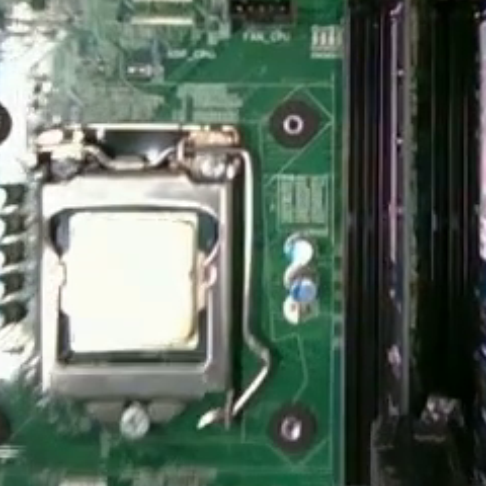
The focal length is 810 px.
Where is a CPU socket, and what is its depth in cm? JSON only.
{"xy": [138, 215], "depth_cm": 19.3}
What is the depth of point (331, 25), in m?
0.201
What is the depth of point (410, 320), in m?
0.193
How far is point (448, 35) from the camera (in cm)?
19.4
